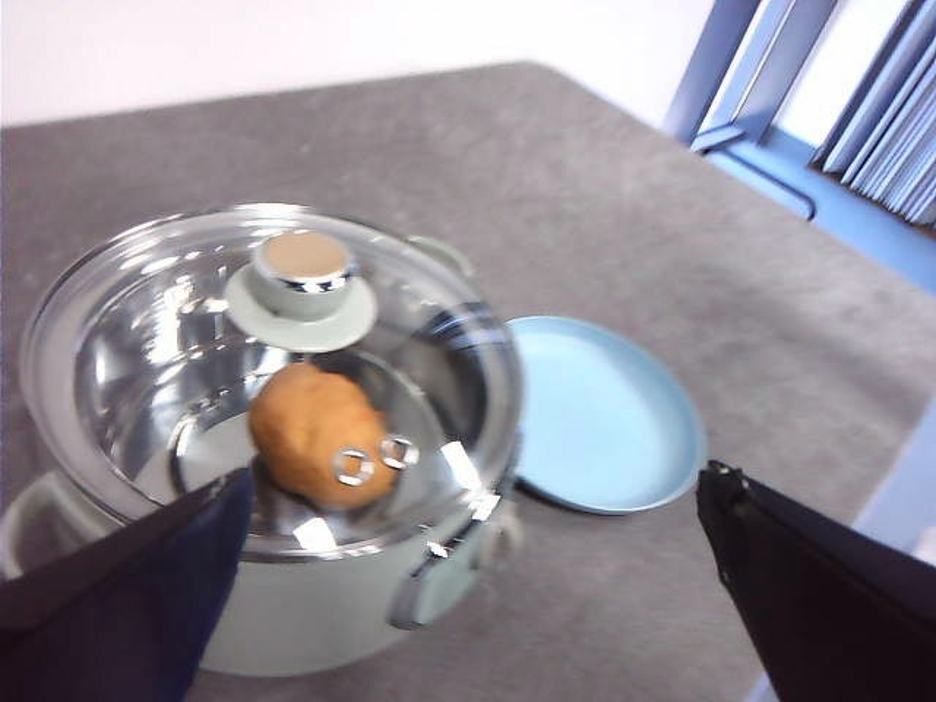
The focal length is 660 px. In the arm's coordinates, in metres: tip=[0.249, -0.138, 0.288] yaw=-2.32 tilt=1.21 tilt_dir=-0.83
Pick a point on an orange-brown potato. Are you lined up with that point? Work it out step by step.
Orange-brown potato: pixel (310, 413)
Spot straight below the gripper: below the picture
Offset right in the picture ≈ -0.056 m
Offset up in the picture ≈ 0.169 m
Picture right, in the arm's axes = (cos(yaw), sin(yaw)) = (cos(-2.32), sin(-2.32)) = (-0.681, -0.732)
Picture up, in the arm's axes = (-sin(yaw), cos(yaw)) = (0.732, -0.681)
Move = offset right × picture right + offset up × picture up = -0.056 × (-0.681, -0.732) + 0.169 × (0.732, -0.681) = (0.162, -0.074) m
Goal = tip + move = (0.249, -0.138) + (0.162, -0.074) = (0.411, -0.212) m
Distance to move = √(0.162² + (-0.074)²) = 0.178 m
Lined up (within 0.02 m)? 0.178 ≥ 0.02, so no
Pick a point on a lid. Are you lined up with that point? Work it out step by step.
Lid: pixel (173, 313)
Spot straight below the gripper: below the picture
Offset right in the picture ≈ -0.145 m
Offset up in the picture ≈ 0.225 m
Picture right, in the arm's axes = (cos(yaw), sin(yaw)) = (cos(-2.32), sin(-2.32)) = (-0.681, -0.732)
Picture up, in the arm's axes = (-sin(yaw), cos(yaw)) = (0.732, -0.681)
Move = offset right × picture right + offset up × picture up = -0.145 × (-0.681, -0.732) + 0.225 × (0.732, -0.681) = (0.263, -0.047) m
Goal = tip + move = (0.249, -0.138) + (0.263, -0.047) = (0.512, -0.185) m
Distance to move = √(0.263² + (-0.047)²) = 0.267 m
Lined up (within 0.02 m)? 0.267 ≥ 0.02, so no
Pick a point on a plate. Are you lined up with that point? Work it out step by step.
Plate: pixel (616, 445)
Spot straight below the gripper: below the picture
Offset right in the picture ≈ 0.171 m
Offset up in the picture ≈ 0.266 m
Picture right, in the arm's axes = (cos(yaw), sin(yaw)) = (cos(-2.32), sin(-2.32)) = (-0.681, -0.732)
Picture up, in the arm's axes = (-sin(yaw), cos(yaw)) = (0.732, -0.681)
Move = offset right × picture right + offset up × picture up = 0.171 × (-0.681, -0.732) + 0.266 × (0.732, -0.681) = (0.078, -0.306) m
Goal = tip + move = (0.249, -0.138) + (0.078, -0.306) = (0.327, -0.444) m
Distance to move = √(0.078² + (-0.306)²) = 0.316 m
Lined up (within 0.02 m)? 0.316 ≥ 0.02, so no
